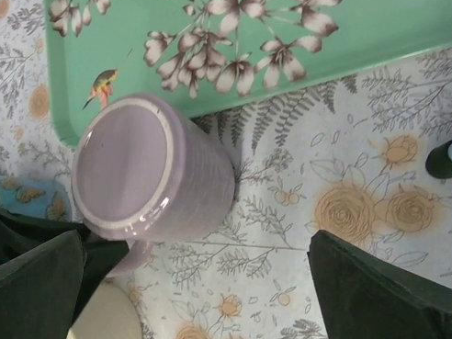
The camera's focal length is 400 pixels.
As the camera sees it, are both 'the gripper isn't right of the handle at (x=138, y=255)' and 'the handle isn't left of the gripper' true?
No
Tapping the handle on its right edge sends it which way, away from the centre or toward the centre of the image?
Away from the centre
